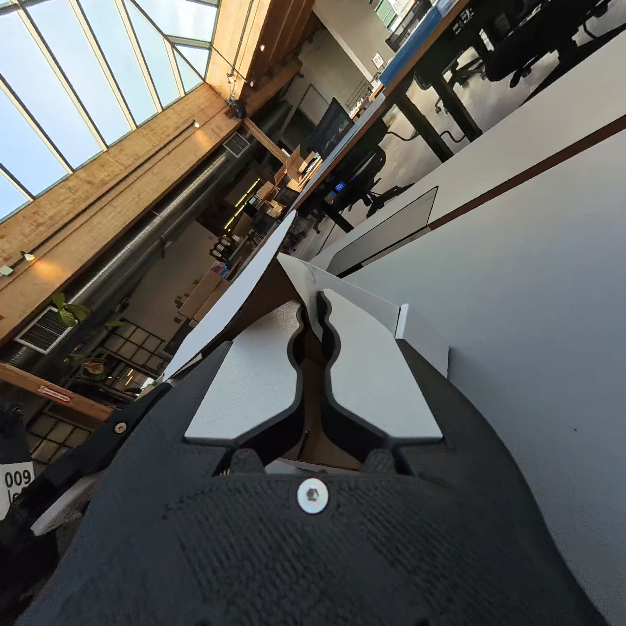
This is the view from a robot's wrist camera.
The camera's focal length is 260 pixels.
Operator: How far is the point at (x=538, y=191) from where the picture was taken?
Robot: Somewhere near 222 mm.
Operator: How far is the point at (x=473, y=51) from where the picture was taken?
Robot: Somewhere near 3669 mm.
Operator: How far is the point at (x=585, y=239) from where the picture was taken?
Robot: Somewhere near 167 mm.
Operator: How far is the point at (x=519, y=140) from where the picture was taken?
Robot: Somewhere near 289 mm.
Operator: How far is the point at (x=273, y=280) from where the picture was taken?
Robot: Somewhere near 118 mm.
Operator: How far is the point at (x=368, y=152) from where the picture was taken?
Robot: Somewhere near 1620 mm.
